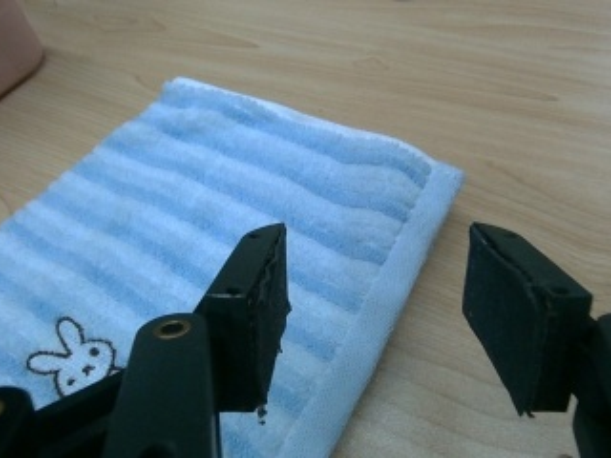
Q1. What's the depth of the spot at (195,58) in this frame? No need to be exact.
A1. Looks like 0.26 meters.

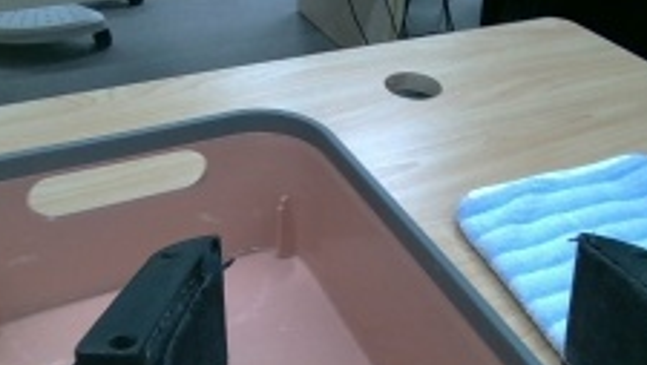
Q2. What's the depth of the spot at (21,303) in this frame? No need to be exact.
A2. Looks like 0.30 meters.

